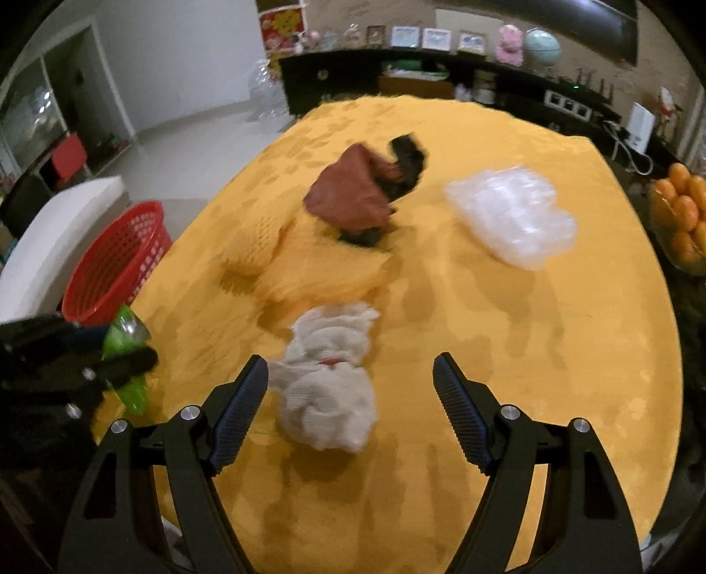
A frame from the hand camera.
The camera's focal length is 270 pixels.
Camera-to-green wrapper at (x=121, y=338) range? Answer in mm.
about 117 millimetres
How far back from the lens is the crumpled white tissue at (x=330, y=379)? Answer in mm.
about 118 millimetres
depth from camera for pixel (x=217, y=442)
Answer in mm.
about 63 millimetres
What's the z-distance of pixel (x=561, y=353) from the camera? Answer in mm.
about 146 millimetres
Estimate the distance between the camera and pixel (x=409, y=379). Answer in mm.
about 153 millimetres
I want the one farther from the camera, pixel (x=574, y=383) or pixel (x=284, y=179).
pixel (x=284, y=179)
